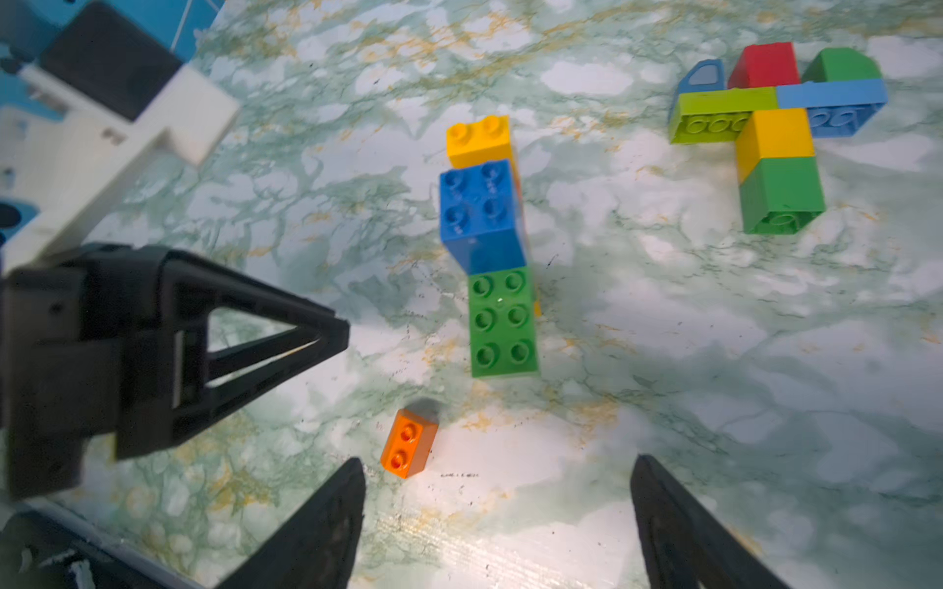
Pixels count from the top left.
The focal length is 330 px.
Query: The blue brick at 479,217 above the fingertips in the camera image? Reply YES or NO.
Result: YES.
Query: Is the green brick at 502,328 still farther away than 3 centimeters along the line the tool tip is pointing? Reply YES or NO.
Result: YES
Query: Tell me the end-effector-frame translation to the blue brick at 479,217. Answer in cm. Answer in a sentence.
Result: The TCP reaches the blue brick at 479,217 after a tool-frame translation of 0.5 centimeters left, 5.2 centimeters up and 6.9 centimeters forward.
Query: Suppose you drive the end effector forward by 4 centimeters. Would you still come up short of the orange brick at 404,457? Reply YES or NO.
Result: YES
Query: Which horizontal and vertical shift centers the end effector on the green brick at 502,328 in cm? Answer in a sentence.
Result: The sideways and vertical offset from the gripper's axis to the green brick at 502,328 is 0.5 centimeters right and 0.3 centimeters up.
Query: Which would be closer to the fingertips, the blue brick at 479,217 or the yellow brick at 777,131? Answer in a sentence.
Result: Between the yellow brick at 777,131 and the blue brick at 479,217, the end-of-arm tool is nearest to the blue brick.
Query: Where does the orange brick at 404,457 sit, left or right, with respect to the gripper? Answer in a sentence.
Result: To center on the orange brick at 404,457, the arm must translate left.
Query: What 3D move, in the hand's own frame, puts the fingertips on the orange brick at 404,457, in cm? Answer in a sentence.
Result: The TCP reaches the orange brick at 404,457 after a tool-frame translation of 5.6 centimeters left, 9.8 centimeters down and 8.1 centimeters forward.
